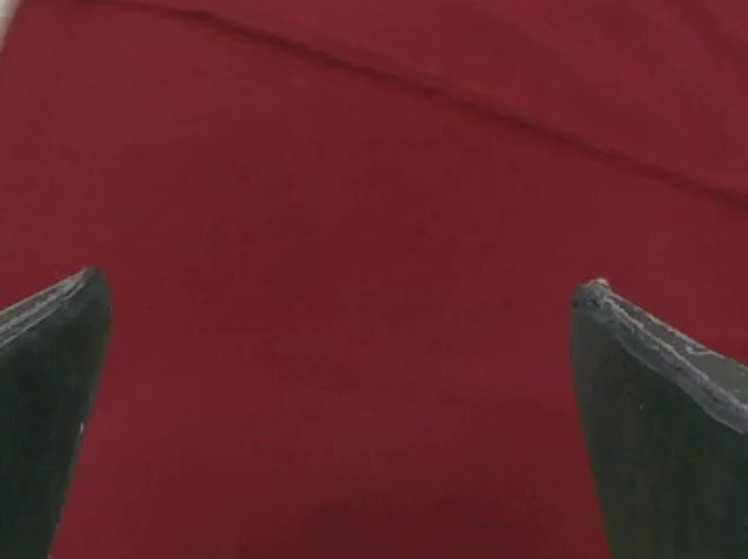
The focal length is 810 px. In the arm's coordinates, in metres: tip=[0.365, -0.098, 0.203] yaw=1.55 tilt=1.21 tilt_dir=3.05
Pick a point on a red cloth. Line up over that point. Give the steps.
Red cloth: pixel (344, 104)
Going straight down, the gripper lands at: (271, 390)
Offset right in the image ≈ 0.025 m
Offset up in the image ≈ 0.125 m
Image right, in the arm's axes = (cos(yaw), sin(yaw)) = (cos(1.55), sin(1.55)) = (0.021, 1.000)
Image up, in the arm's axes = (-sin(yaw), cos(yaw)) = (-1.000, 0.021)
Move = offset right * image right + offset up * image up = 0.025 * (0.021, 1.000) + 0.125 * (-1.000, 0.021) = (-0.124, 0.028) m
Target = tip + move = (0.365, -0.098) + (-0.124, 0.028) = (0.241, -0.070) m
Length of the move = sqrt((-0.124)^2 + 0.028^2) = 0.127 m
Already lined up (within 0.02 m)? 0.127 >= 0.02, so no
